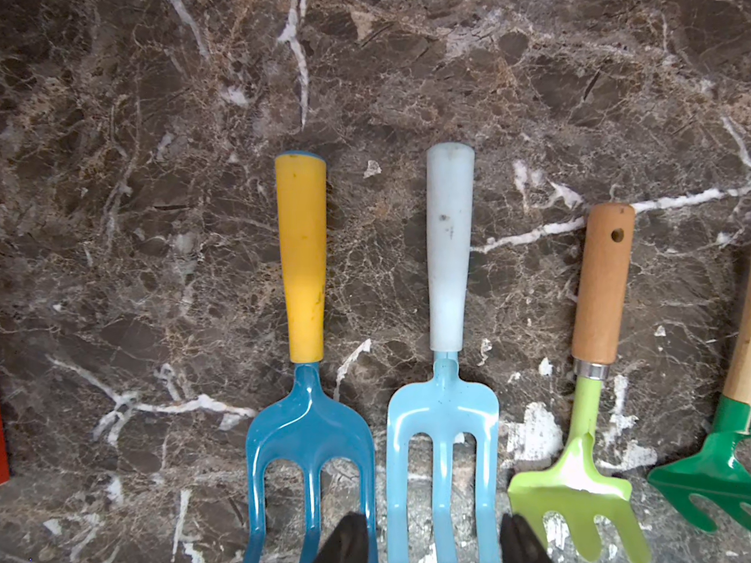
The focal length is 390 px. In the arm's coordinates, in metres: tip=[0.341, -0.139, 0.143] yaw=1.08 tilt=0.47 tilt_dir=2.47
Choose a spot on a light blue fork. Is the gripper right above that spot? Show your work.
Light blue fork: pixel (443, 407)
Where the gripper would land: (413, 412)
Gap right in the image ≈ 0.016 m
Gap up in the image ≈ 0.002 m
Image right, in the arm's axes = (cos(yaw), sin(yaw)) = (cos(1.08), sin(1.08)) = (0.471, 0.882)
Image up, in the arm's axes = (-sin(yaw), cos(yaw)) = (-0.882, 0.471)
Move = gap right * image right + gap up * image up = 0.016 * (0.471, 0.882) + 0.002 * (-0.882, 0.471) = (0.006, 0.015) m
Target = tip + move = (0.341, -0.139) + (0.006, 0.015) = (0.347, -0.124) m
Length of the move = sqrt(0.006^2 + 0.015^2) = 0.016 m
Lined up (within 0.02 m)? 0.016 < 0.02, so yes
